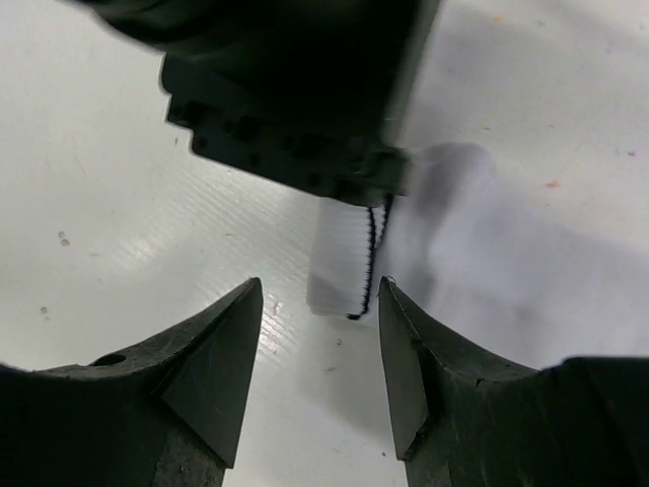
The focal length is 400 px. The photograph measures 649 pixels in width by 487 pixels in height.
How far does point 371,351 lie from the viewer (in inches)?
7.86

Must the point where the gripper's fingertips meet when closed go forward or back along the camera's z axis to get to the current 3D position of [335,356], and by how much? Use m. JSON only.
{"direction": "forward", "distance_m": 0.052}

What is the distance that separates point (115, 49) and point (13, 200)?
10.6 centimetres

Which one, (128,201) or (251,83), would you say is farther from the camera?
(128,201)

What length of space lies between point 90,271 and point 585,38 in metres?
0.293

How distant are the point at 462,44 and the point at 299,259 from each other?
0.471 feet

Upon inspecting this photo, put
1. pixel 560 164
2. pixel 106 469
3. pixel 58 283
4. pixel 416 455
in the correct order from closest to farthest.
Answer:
pixel 106 469 < pixel 416 455 < pixel 560 164 < pixel 58 283

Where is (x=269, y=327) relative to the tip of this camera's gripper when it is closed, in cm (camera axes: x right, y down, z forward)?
(-2.8, 2.6, 5.7)

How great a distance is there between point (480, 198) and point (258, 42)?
153 mm

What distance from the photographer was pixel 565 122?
0.661ft

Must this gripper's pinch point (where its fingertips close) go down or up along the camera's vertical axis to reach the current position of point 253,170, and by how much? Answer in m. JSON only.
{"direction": "up", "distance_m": 0.039}

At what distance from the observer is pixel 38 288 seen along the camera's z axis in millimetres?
222

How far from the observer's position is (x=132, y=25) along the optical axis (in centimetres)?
6.6

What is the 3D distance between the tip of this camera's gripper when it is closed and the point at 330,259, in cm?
3.6

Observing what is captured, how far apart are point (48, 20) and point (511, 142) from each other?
0.278 meters

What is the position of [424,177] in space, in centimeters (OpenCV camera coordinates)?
(4.7, -3.3, 20.6)

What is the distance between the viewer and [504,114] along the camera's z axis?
8.07 inches

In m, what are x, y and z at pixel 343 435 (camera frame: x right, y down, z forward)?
(0.005, 0.096, 0.197)

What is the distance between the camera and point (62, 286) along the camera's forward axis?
0.723ft

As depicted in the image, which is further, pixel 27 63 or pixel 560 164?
pixel 27 63

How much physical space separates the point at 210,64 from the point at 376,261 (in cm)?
13.5

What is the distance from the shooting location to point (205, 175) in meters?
0.218

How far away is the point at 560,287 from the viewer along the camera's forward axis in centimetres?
19.4

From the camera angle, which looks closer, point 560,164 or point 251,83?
point 251,83

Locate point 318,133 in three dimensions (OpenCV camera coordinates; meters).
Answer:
(-0.003, -0.027, 0.100)

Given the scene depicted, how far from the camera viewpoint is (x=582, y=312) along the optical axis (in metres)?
0.191

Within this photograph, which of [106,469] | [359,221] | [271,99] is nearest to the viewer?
[106,469]
